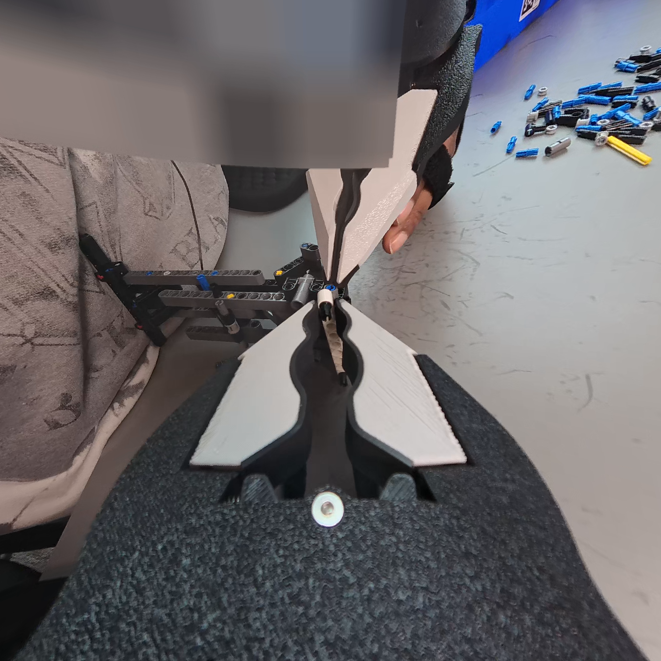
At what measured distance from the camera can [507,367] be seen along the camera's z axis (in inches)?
6.17

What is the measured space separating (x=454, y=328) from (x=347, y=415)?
0.13 meters

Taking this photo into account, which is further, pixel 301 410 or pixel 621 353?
pixel 621 353

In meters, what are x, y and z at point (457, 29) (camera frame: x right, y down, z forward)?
(0.059, -0.140, 0.129)

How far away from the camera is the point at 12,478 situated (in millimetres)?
187

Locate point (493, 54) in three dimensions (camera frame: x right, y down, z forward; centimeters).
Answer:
(20.0, -34.0, 34.1)

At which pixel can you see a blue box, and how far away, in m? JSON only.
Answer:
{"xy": [507, 32], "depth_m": 0.335}

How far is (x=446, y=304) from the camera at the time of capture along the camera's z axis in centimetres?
19.0

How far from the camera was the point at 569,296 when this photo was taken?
16.6 centimetres

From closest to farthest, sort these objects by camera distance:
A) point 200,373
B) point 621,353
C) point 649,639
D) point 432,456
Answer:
1. point 432,456
2. point 649,639
3. point 621,353
4. point 200,373

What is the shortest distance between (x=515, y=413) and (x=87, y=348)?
27.3 cm

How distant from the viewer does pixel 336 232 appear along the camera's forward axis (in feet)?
0.47

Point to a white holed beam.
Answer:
[333, 336]

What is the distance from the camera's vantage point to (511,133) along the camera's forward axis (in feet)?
0.85

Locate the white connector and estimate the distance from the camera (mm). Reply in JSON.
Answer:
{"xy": [324, 296], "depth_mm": 137}

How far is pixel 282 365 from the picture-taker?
0.09m

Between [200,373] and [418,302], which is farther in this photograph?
[200,373]

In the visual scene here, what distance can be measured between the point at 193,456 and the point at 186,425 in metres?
0.01

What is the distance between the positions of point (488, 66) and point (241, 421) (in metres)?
0.48

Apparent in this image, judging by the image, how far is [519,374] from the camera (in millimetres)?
153
